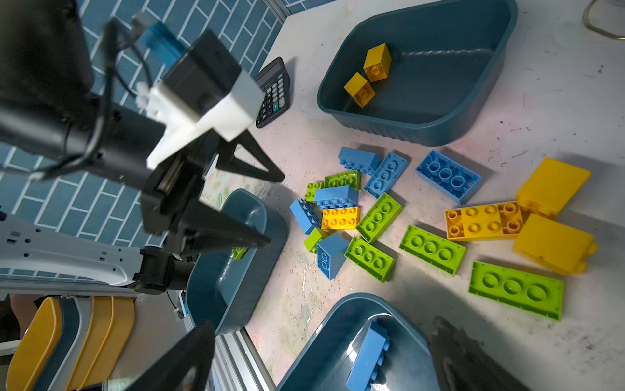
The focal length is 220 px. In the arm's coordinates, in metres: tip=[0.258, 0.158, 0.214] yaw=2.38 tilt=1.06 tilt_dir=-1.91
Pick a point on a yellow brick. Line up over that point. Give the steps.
Yellow brick: at (552, 243)
Spot straight below the gripper: (407, 324)
Offset right in the picture ≈ 0.119 m
Offset up in the picture ≈ 0.056 m
Picture right, in the arm's axes = (cos(yaw), sin(yaw)) = (cos(2.38), sin(2.38)) = (-0.724, 0.690)
Picture up, in the arm's axes = (-sin(yaw), cos(yaw)) = (-0.690, -0.724)
Move = offset right × picture right + offset up × picture up = 0.119 × (-0.724, 0.690) + 0.056 × (-0.690, -0.724) = (-0.125, 0.042) m
New position = tip + move = (0.258, 0.158) + (-0.125, 0.042) = (0.133, 0.200) m
Distance to move = √((-0.125)² + 0.042²) = 0.132 m
Already lined up (within 0.02 m)? 0.132 ≥ 0.02, so no
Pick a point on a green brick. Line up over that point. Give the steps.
Green brick: at (526, 291)
Spot straight below the gripper: (407, 324)
Offset right in the picture ≈ 0.095 m
Offset up in the picture ≈ 0.024 m
Picture right, in the arm's axes = (cos(yaw), sin(yaw)) = (cos(2.38), sin(2.38)) = (-0.724, 0.690)
Picture up, in the arm's axes = (-sin(yaw), cos(yaw)) = (-0.690, -0.724)
Move = offset right × picture right + offset up × picture up = 0.095 × (-0.724, 0.690) + 0.024 × (-0.690, -0.724) = (-0.085, 0.048) m
New position = tip + move = (0.258, 0.158) + (-0.085, 0.048) = (0.173, 0.206) m
Distance to move = √((-0.085)² + 0.048²) = 0.098 m
Already lined up (within 0.02 m)? 0.098 ≥ 0.02, so no
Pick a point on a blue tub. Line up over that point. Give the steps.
Blue tub: at (446, 39)
Spot straight below the gripper: (407, 324)
Offset right in the picture ≈ 0.107 m
Offset up in the picture ≈ 0.344 m
Picture right, in the arm's axes = (cos(yaw), sin(yaw)) = (cos(2.38), sin(2.38)) = (-0.724, 0.690)
Picture up, in the arm's axes = (-sin(yaw), cos(yaw)) = (-0.690, -0.724)
Move = offset right × picture right + offset up × picture up = 0.107 × (-0.724, 0.690) + 0.344 × (-0.690, -0.724) = (-0.315, -0.175) m
New position = tip + move = (0.258, 0.158) + (-0.315, -0.175) = (-0.057, -0.017) m
Distance to move = √((-0.315)² + (-0.175)²) = 0.360 m
Already lined up (within 0.02 m)? 0.360 ≥ 0.02, so no
